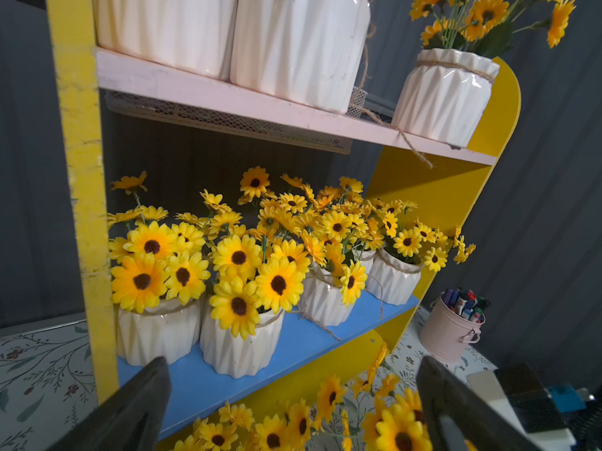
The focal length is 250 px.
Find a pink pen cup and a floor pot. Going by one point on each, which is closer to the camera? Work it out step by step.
Pink pen cup: pixel (449, 332), depth ≈ 55.3 cm
Floor pot: pixel (446, 90), depth ≈ 26.1 cm
Comparison: 26.1 < 55.3
Closer to the camera: floor pot
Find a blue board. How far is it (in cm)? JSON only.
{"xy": [203, 389], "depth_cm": 25.6}
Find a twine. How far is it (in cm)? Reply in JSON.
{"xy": [481, 74], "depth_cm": 25.5}
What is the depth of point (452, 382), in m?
0.077
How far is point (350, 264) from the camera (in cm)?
22.6
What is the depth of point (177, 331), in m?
0.255
